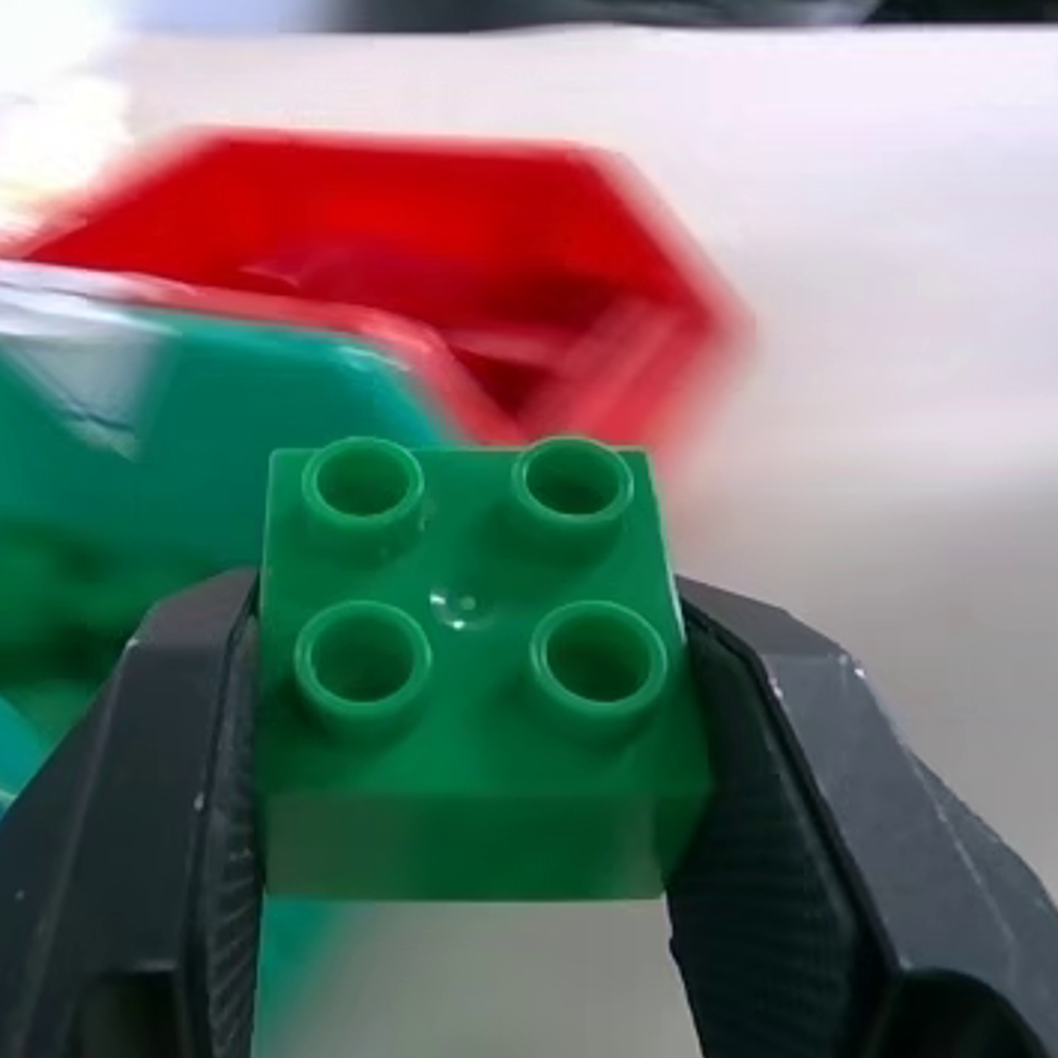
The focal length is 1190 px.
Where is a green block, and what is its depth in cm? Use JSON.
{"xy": [476, 730], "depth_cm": 8.1}
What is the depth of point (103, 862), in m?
0.061
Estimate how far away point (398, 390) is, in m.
0.244
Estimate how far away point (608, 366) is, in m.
0.307
